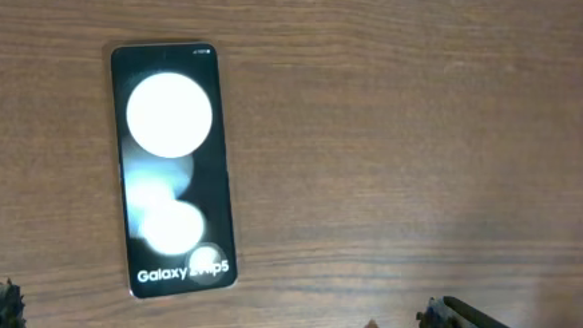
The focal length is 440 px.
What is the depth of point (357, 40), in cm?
32.6
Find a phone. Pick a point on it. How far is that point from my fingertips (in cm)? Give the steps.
Where the fingertips would meet: at (226, 316), depth ≈ 9.5 cm
Phone: at (169, 114), depth ≈ 28.9 cm
Forward = object depth - fingertip depth = 28.9 - 9.5 = 19.4 cm
Right of the fingertips ≈ -4.0 cm
Down from the fingertips ≈ -6.6 cm
Total distance = sqrt(forward^2 + right^2 + down^2) = sqrt(19.4^2 + (-4.0)^2 + (-6.6)^2) = 20.9 cm
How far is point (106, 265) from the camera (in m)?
0.283
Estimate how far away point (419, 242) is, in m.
0.322
